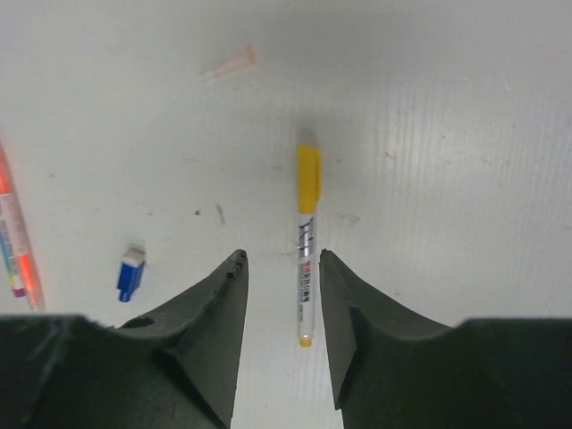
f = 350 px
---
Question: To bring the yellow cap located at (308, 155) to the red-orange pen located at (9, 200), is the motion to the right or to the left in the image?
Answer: left

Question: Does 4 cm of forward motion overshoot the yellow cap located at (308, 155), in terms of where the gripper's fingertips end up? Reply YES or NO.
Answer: NO

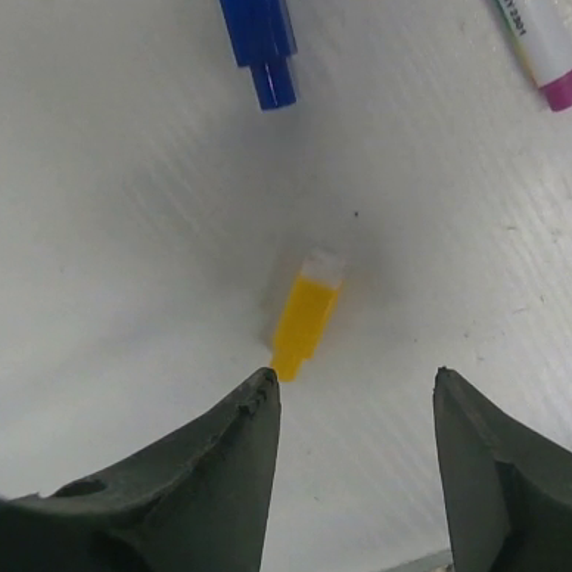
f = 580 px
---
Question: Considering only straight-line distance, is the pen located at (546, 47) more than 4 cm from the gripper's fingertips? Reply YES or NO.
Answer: YES

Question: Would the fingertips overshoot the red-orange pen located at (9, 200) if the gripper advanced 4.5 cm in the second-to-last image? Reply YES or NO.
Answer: NO

